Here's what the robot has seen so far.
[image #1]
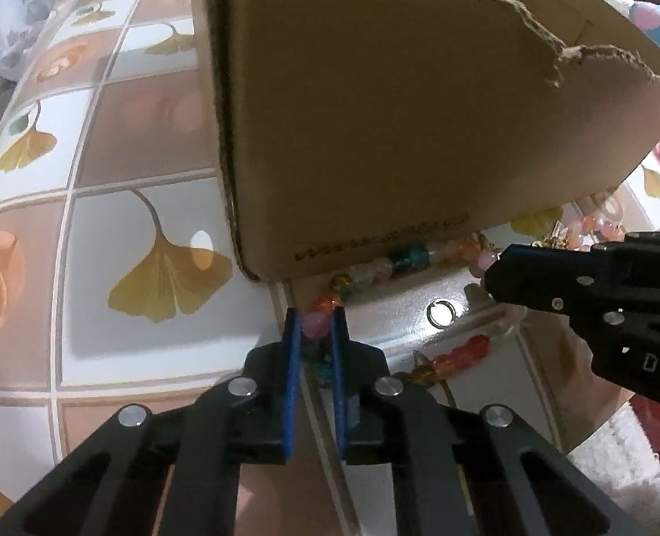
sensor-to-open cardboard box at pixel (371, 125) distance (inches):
2.9
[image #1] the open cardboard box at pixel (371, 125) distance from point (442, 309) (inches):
3.7
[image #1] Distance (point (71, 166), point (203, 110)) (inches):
3.2
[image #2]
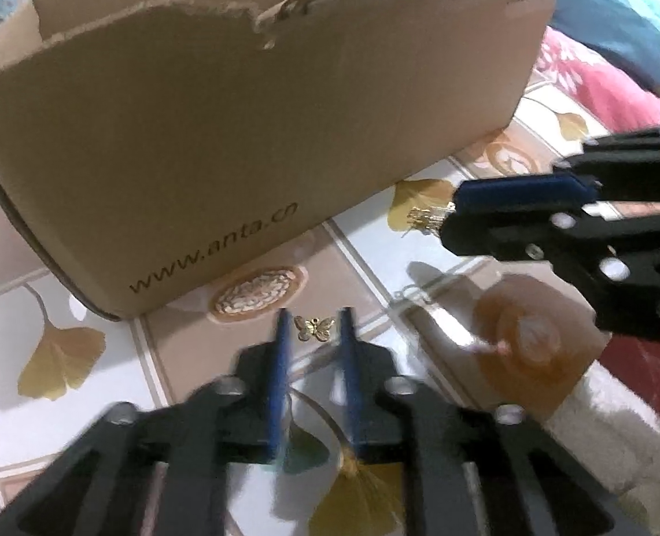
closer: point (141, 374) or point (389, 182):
point (141, 374)
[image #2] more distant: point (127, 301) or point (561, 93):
point (561, 93)
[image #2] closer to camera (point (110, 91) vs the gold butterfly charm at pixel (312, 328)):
point (110, 91)
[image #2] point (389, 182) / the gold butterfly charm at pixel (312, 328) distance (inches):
3.5
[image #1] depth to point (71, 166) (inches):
5.7
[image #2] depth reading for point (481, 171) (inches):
7.9
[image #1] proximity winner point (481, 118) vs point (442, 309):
point (481, 118)
